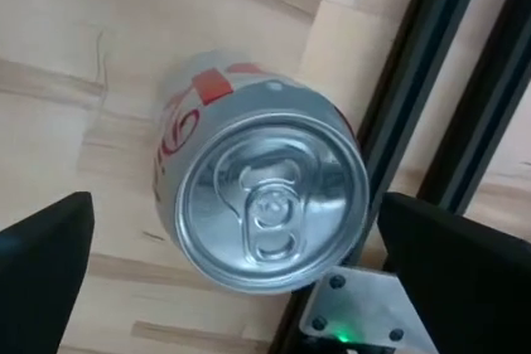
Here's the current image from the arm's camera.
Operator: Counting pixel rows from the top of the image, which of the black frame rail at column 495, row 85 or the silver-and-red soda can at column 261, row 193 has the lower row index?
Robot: the black frame rail
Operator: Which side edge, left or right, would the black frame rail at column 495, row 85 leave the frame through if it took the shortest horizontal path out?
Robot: right
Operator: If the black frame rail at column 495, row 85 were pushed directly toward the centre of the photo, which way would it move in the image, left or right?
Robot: left
